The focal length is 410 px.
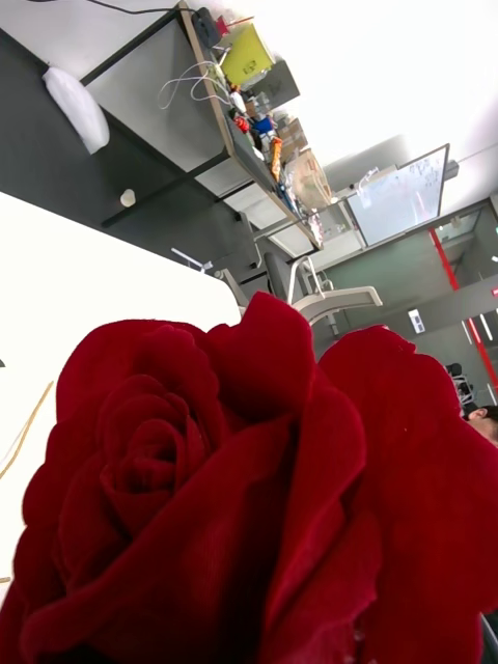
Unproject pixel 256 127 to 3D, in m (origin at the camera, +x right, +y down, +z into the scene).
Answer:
(0.052, -1.066, 2.100)

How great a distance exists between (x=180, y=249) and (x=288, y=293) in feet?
2.34

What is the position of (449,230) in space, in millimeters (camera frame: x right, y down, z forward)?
(2346, -1175, 4675)

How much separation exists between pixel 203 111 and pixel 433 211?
2972 mm

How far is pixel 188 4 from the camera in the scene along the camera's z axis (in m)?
1.75

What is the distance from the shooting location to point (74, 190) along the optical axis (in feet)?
5.83

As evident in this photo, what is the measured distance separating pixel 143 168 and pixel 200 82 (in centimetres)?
70.1

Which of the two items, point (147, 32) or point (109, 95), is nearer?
point (147, 32)

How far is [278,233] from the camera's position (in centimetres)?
411.1

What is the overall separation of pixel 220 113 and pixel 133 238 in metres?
0.75

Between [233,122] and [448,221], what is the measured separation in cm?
379.9

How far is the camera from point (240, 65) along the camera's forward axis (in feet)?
6.37

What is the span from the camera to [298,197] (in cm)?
268.0

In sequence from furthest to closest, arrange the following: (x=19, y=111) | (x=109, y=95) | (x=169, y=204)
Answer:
1. (x=169, y=204)
2. (x=109, y=95)
3. (x=19, y=111)

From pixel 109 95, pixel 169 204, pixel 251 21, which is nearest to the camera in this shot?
pixel 251 21

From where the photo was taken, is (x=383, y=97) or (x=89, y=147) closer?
(x=89, y=147)

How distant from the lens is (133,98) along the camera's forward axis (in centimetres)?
215.1

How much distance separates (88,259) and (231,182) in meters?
2.96

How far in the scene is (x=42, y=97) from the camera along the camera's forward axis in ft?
5.87

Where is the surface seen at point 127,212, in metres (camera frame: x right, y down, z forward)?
(-0.568, -0.571, 1.928)

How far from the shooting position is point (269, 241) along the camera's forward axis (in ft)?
13.68

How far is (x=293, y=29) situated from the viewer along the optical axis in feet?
6.48

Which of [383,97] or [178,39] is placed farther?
[383,97]
